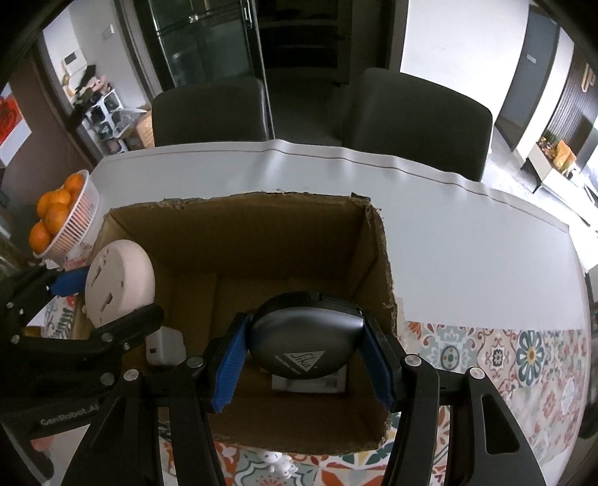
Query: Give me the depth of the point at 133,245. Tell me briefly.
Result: About 0.124 m.
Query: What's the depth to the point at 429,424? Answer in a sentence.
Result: It's about 0.044 m away.
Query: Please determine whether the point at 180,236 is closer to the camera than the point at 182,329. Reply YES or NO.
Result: YES.
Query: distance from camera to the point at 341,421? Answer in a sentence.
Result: The depth is 0.123 m.
